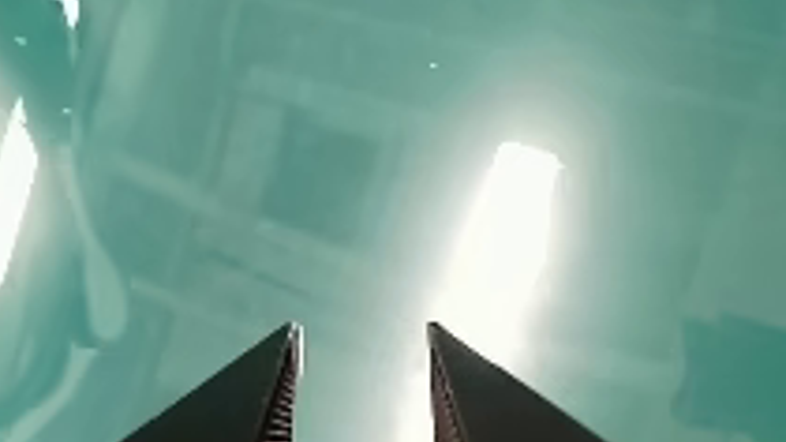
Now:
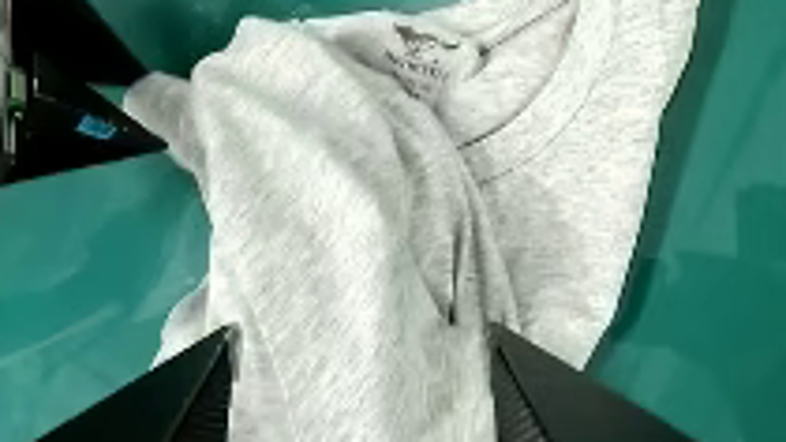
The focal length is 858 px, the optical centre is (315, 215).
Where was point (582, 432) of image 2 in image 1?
on the gripper
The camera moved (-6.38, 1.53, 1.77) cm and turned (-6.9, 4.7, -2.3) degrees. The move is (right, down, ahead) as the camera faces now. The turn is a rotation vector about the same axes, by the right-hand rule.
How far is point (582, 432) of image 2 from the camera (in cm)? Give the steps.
Match in image 1: it moves with the camera, so can't triangulate
Estimated depth ≈ 12.6 cm
